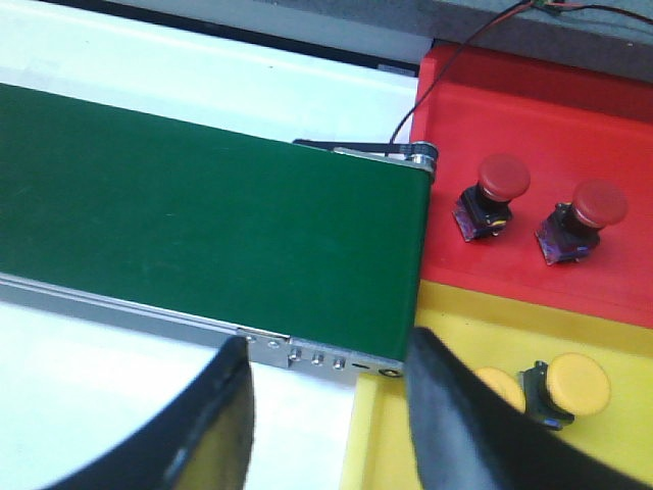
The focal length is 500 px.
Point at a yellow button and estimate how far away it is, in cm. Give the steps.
Position in the image: (576, 382)
Endpoints: (546, 384), (609, 384)
Apparent span = 609 - 546 = 63 px
Real span ≈ 3.8 cm
Distance from the camera = focal length * real span / apparent span = 500 * 3.8 / 63 = 30.2 cm
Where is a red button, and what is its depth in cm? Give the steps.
Position in the image: (504, 176)
Endpoints: (479, 178), (530, 178)
Apparent span = 530 - 479 = 51 px
Real span ≈ 3.7 cm
Distance from the camera = focal length * real span / apparent span = 500 * 3.7 / 51 = 36.3 cm
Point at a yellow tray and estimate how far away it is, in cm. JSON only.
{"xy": [504, 334], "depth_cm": 39.5}
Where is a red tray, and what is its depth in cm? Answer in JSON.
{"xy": [579, 125], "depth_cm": 50.2}
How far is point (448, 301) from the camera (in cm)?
39.6
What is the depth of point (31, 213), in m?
0.347
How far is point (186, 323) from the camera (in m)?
0.336
